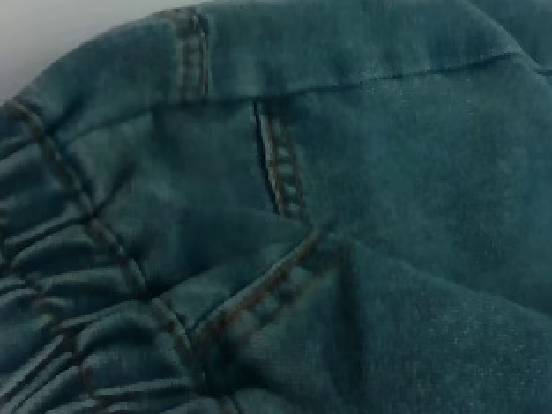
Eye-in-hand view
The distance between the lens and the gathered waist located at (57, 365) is 0.228m.
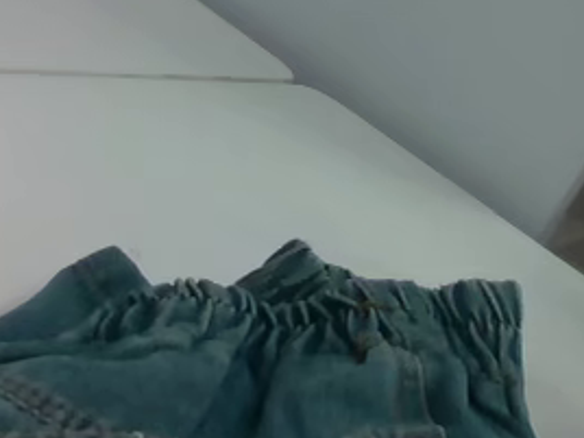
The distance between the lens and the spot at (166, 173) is 0.656m.
